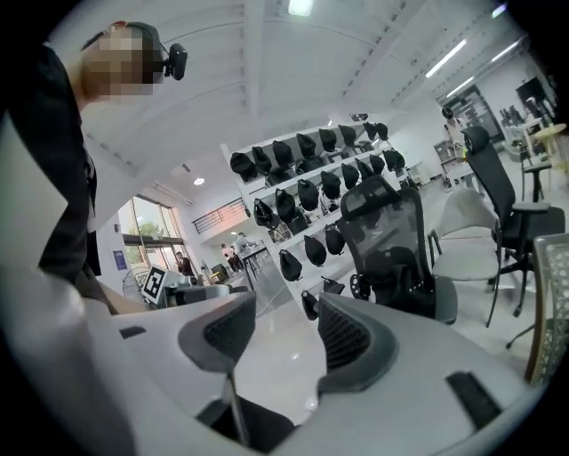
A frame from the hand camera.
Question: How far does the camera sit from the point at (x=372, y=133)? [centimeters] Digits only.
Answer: 126.8

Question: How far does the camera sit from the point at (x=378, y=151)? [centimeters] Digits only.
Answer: 129.7

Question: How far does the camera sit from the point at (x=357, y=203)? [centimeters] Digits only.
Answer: 74.4

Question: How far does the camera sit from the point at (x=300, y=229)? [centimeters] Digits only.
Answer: 121.3

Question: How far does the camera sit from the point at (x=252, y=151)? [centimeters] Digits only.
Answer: 100.8

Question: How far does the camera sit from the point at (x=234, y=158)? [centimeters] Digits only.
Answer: 93.6

